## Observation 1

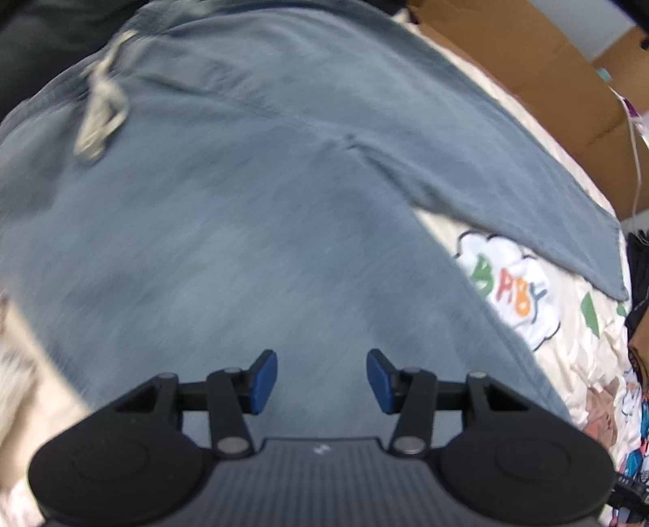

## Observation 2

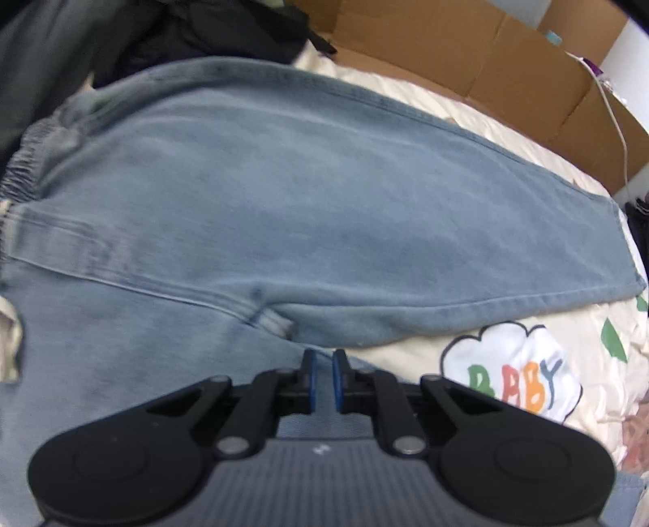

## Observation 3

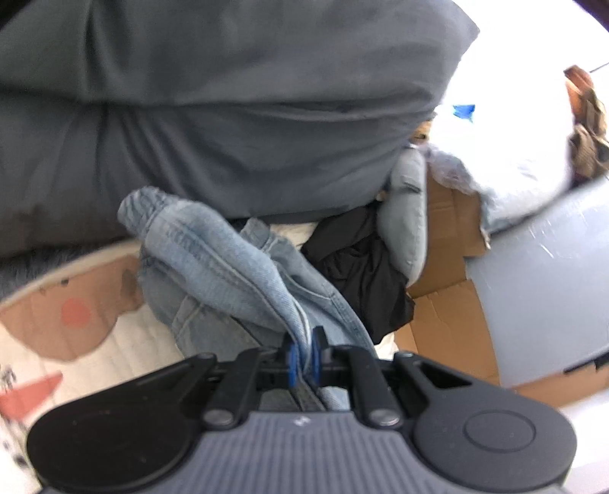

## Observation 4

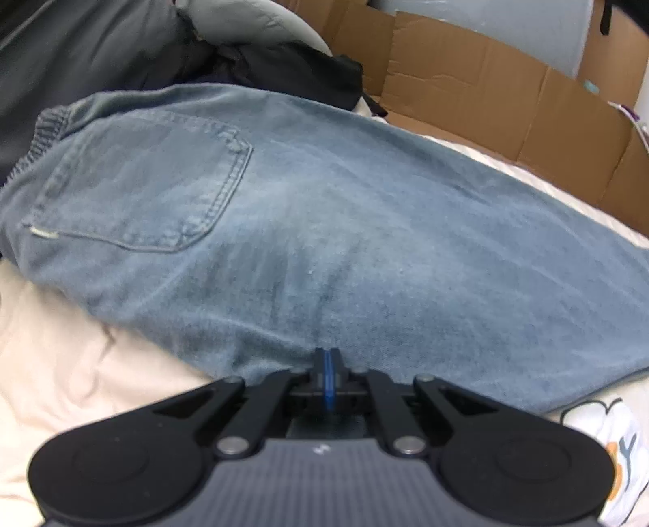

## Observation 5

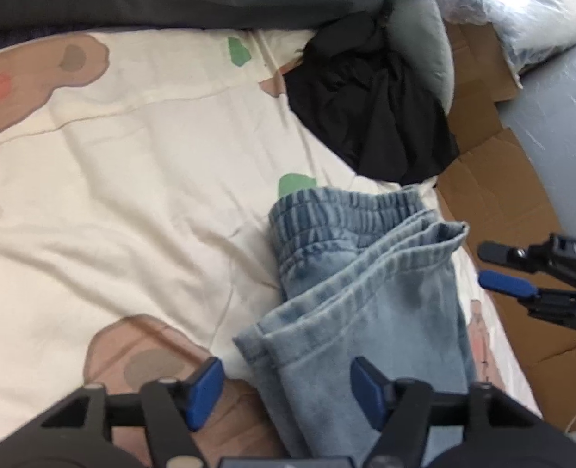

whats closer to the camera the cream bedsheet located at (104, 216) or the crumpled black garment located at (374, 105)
The cream bedsheet.

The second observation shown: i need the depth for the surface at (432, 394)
~8.6 centimeters.

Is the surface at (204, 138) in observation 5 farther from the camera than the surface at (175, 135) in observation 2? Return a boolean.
True

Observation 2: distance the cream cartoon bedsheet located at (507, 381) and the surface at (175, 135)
~32.5 centimeters.

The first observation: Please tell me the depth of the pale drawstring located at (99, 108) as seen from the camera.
~16.0 centimeters.

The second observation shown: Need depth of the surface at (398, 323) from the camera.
~19.8 centimeters.

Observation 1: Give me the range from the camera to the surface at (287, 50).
~21.3 centimeters.

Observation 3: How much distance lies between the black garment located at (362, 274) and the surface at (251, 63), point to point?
~37.2 centimeters.

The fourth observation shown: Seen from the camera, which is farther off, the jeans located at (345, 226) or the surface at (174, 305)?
The jeans located at (345, 226).

